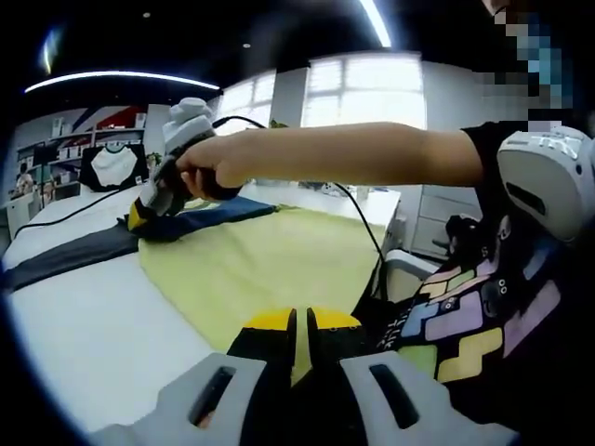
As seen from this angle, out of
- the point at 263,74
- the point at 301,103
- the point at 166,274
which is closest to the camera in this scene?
the point at 166,274

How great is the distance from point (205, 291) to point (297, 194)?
25.52 inches

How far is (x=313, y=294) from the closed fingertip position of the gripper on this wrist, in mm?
45

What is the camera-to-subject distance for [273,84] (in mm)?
2754

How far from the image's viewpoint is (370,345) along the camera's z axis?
0.221ft

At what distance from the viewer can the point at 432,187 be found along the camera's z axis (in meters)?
1.764

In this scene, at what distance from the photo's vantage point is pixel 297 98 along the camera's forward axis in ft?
8.453

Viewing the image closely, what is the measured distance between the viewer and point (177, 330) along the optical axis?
98 millimetres

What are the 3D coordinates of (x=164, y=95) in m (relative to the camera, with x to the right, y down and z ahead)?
(-3.514, -3.143, 3.173)

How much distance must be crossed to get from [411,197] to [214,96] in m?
4.698

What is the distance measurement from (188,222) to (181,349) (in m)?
0.231

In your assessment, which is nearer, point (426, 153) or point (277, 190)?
point (426, 153)

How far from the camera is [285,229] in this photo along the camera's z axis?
325 mm

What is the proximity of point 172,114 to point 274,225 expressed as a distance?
247 mm

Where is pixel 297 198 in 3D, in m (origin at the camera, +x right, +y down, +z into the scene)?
(-0.025, -0.076, 0.668)

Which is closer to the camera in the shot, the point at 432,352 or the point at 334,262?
the point at 432,352

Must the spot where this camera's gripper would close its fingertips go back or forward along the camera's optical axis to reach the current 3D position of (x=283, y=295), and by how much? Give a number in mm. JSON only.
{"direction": "forward", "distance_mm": 34}

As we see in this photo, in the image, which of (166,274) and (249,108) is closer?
(166,274)

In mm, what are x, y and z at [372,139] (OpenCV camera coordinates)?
(69, -82, 178)

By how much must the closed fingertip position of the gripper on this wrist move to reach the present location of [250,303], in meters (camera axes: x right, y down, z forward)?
(-0.040, 0.016, 0.018)

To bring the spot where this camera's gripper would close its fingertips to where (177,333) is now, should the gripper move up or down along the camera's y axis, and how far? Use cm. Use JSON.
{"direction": "down", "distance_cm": 2.6}

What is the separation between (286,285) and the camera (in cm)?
17.3

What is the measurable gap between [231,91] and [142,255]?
4.556 metres

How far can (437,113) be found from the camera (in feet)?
5.379

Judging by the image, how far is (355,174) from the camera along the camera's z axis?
0.195 meters

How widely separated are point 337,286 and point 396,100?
8.527ft

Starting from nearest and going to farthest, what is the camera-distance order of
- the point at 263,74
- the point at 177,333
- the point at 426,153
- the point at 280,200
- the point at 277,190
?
the point at 177,333
the point at 426,153
the point at 280,200
the point at 277,190
the point at 263,74
